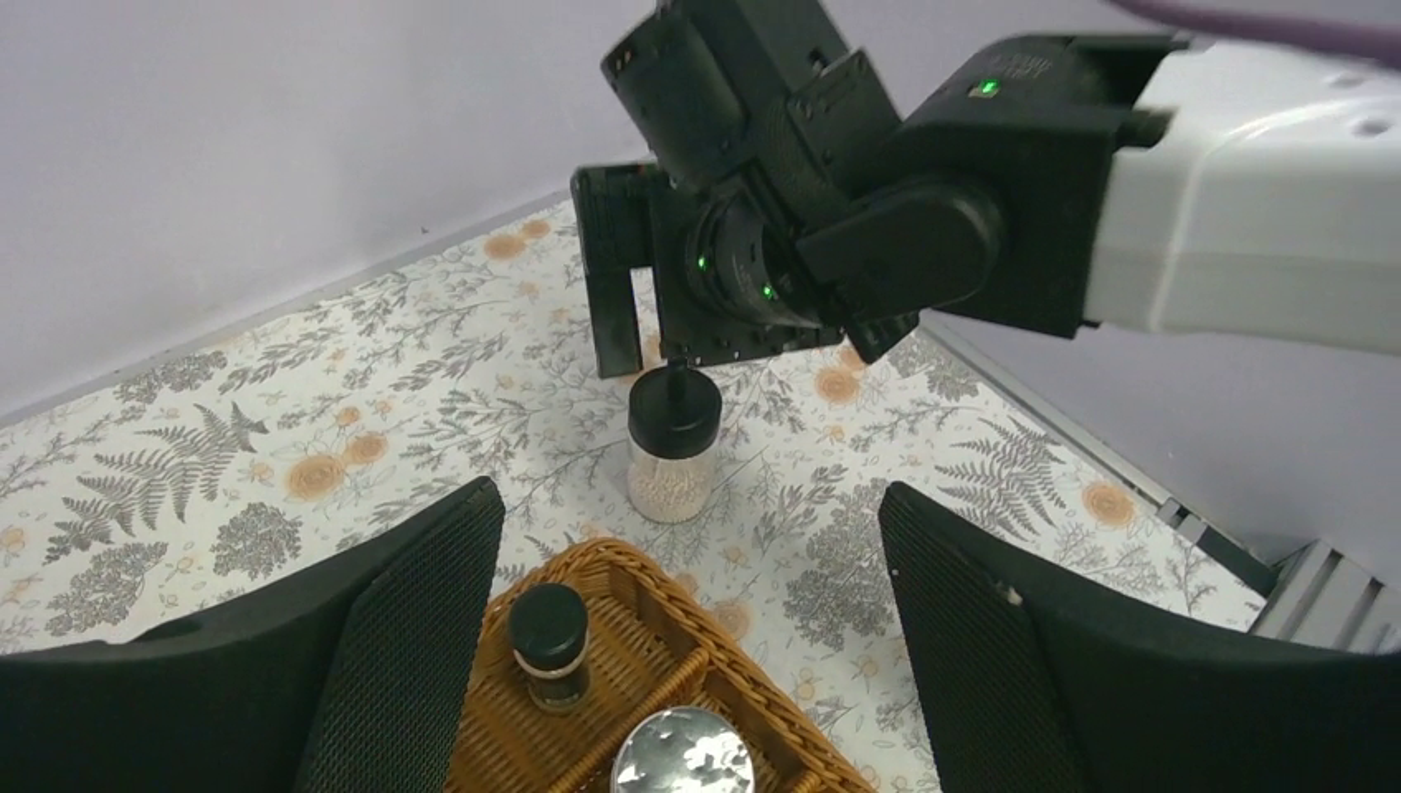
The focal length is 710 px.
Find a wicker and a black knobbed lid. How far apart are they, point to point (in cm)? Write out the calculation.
Wicker: pixel (668, 643), depth ≈ 45.8 cm
Black knobbed lid: pixel (673, 400), depth ≈ 46.2 cm
Difference across the image ≈ 15.7 cm
Depth difference = 46.2 - 45.8 = 0.4 cm
Distance = √(difference across the image² + depth difference²) = √(15.7² + 0.4²) = 15.7 cm
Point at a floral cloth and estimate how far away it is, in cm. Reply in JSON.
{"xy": [217, 471], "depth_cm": 53.1}
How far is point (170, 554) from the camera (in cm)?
48.8
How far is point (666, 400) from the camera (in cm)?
46.3
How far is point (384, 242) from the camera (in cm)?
68.9
